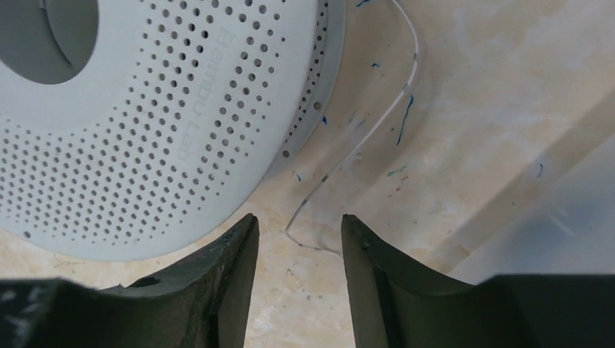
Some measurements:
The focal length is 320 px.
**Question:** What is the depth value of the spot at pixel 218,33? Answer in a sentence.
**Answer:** Looking through the camera, the spot at pixel 218,33 is about 9.5cm away.

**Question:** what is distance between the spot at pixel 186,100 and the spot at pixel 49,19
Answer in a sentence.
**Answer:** The Euclidean distance from the spot at pixel 186,100 to the spot at pixel 49,19 measures 8.7cm.

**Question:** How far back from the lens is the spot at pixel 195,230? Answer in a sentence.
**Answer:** Along the camera's viewing axis, the spot at pixel 195,230 is 11.7cm out.

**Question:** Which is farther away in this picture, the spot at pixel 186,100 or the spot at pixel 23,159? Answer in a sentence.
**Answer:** Between the spot at pixel 186,100 and the spot at pixel 23,159, the more distant from the lens is the spot at pixel 23,159.

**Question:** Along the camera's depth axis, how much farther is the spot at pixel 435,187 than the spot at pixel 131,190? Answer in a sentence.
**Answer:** The distance from the camera to the spot at pixel 435,187 exceeds that to the spot at pixel 131,190 by 4.2cm.

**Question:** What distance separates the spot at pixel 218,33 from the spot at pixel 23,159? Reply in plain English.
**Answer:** Straight-line distance, the spot at pixel 218,33 to the spot at pixel 23,159: 9.9cm.

